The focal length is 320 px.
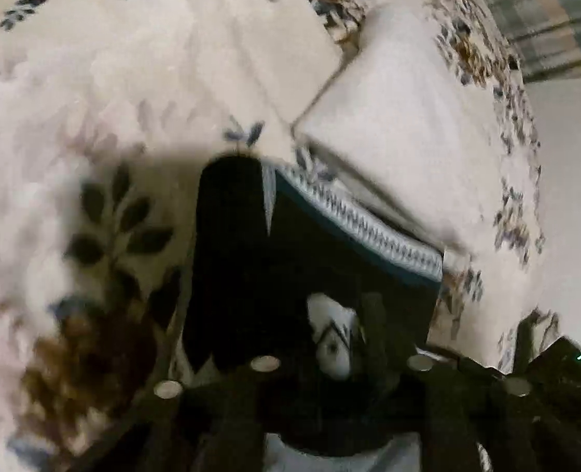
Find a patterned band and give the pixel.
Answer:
(378,231)

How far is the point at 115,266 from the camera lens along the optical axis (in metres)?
0.17

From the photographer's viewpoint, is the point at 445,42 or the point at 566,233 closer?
the point at 445,42

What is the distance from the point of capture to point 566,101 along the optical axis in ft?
2.84

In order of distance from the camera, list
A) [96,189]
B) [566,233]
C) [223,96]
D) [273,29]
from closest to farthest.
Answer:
1. [96,189]
2. [223,96]
3. [273,29]
4. [566,233]

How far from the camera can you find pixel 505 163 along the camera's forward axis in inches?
21.43

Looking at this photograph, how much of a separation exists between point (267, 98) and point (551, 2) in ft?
4.66

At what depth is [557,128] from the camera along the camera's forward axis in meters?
0.87

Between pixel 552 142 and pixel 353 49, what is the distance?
110.5cm

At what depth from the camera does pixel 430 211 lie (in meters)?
0.28

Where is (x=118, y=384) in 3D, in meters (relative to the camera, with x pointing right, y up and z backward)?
(-0.106, -0.088, -0.156)

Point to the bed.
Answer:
(129, 75)

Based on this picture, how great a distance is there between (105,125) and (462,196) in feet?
1.12

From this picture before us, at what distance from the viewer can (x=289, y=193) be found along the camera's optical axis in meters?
0.20

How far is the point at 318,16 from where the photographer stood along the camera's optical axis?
273mm

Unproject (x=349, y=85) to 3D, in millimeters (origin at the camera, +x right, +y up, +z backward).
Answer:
(46, 122, -234)

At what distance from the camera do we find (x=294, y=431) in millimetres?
71

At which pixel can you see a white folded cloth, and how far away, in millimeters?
(414, 116), 257 millimeters

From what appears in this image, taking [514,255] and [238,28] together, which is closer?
[238,28]

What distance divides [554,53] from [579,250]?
0.93 meters
